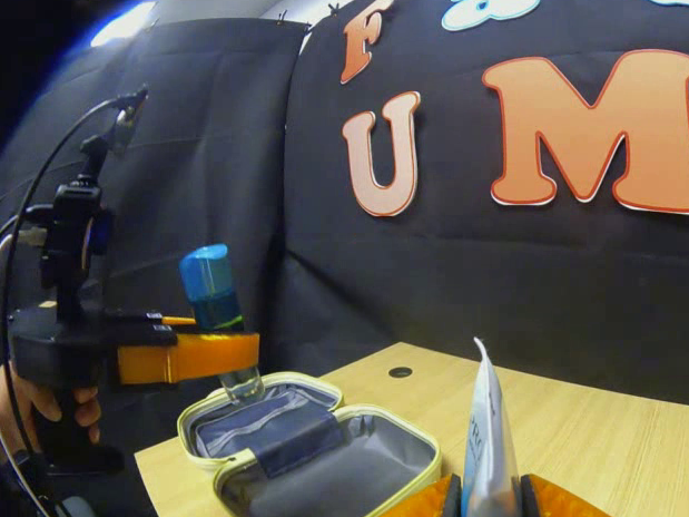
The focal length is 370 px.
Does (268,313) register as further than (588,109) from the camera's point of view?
Yes

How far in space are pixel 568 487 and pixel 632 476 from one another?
94 mm

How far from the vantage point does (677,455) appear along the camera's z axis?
0.249 meters

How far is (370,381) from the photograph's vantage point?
0.728 meters

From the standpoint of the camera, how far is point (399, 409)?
1.933ft

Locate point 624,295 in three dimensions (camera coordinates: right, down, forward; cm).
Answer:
(40.5, 4.9, 40.5)

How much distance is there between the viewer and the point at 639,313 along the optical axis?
1.276 feet

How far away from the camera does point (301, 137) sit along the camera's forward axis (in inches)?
40.83

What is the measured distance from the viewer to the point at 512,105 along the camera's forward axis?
0.491 metres

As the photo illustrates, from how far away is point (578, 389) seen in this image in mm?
496

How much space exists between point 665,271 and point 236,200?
40.70 inches

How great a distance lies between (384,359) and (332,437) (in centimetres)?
37.3

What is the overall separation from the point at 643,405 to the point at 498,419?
560 mm

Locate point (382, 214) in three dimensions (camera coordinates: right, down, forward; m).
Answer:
(0.079, -0.110, 0.791)

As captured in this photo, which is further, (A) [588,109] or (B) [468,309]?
(B) [468,309]

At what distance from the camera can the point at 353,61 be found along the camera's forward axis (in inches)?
32.28
